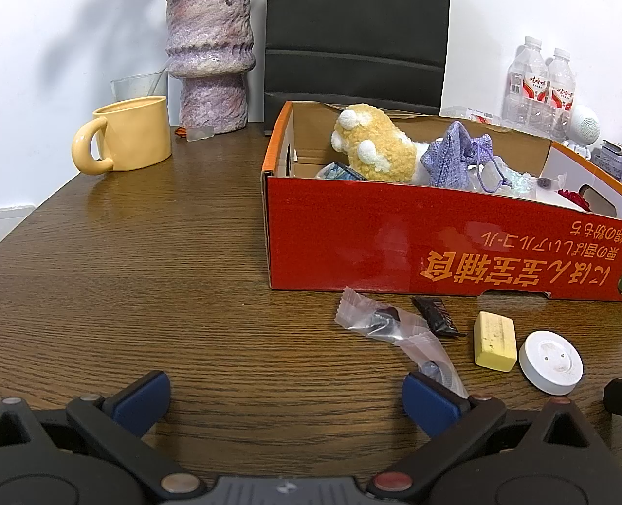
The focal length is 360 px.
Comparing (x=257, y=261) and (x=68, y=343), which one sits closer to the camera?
(x=68, y=343)

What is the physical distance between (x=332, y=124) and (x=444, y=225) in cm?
22.7

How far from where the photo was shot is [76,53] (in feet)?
1.677

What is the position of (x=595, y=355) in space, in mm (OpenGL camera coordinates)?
(181, -58, -170)

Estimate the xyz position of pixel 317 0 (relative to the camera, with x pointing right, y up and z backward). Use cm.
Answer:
(1.4, 34.4, -40.9)

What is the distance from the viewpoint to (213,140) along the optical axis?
49.1 cm

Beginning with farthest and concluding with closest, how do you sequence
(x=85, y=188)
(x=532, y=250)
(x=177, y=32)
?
(x=177, y=32) > (x=85, y=188) > (x=532, y=250)

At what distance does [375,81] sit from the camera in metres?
0.468

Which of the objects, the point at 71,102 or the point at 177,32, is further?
the point at 71,102

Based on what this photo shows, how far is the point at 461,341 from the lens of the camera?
0.590 ft

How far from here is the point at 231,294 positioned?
206 millimetres

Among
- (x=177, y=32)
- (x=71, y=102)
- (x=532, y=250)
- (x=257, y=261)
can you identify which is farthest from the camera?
(x=71, y=102)

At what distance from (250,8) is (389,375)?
576 millimetres

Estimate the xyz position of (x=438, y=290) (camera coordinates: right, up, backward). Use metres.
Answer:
(0.076, -0.022, -0.209)

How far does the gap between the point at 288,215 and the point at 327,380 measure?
81 millimetres

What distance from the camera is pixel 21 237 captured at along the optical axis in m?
0.261

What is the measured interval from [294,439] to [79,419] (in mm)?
87

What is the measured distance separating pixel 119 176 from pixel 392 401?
14.89 inches

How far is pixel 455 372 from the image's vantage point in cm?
15.5

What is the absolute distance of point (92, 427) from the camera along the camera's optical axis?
67 millimetres

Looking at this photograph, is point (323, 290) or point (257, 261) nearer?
point (323, 290)

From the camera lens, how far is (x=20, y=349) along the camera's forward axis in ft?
0.507
